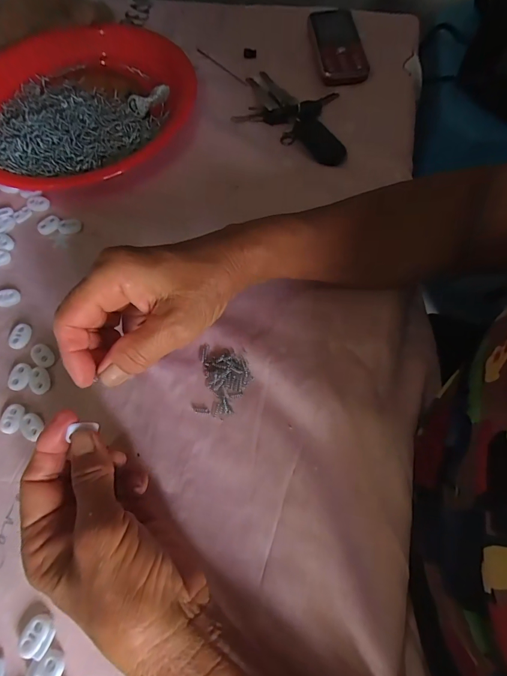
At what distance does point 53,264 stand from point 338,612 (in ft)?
1.148

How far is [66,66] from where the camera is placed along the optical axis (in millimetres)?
441

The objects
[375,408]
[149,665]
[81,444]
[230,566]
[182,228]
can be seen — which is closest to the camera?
[149,665]

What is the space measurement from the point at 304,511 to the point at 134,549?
118mm

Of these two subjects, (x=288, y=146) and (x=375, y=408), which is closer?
(x=375, y=408)

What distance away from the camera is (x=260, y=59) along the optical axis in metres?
0.452

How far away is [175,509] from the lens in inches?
9.65

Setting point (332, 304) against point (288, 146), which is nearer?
point (332, 304)

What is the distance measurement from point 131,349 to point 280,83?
15.23 inches

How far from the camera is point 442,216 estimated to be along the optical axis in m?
0.279

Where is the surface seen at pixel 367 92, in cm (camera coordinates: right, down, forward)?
(12.6, -27.4, 43.2)

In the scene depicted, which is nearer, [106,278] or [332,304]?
[106,278]

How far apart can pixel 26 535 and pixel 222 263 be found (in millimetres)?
186

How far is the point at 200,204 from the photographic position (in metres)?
0.368

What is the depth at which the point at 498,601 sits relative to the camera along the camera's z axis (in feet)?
0.571

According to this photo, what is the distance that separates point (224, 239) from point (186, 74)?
0.971ft

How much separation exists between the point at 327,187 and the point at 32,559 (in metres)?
0.374

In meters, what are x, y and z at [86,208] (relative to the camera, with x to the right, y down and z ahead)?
(-0.164, -0.126, 0.353)

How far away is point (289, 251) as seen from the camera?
256mm

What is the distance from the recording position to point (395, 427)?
26.4 cm

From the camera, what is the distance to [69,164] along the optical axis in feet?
1.215

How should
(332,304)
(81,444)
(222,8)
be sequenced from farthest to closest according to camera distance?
(222,8) > (332,304) > (81,444)

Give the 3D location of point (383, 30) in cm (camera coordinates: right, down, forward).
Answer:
(15.3, -36.6, 46.4)
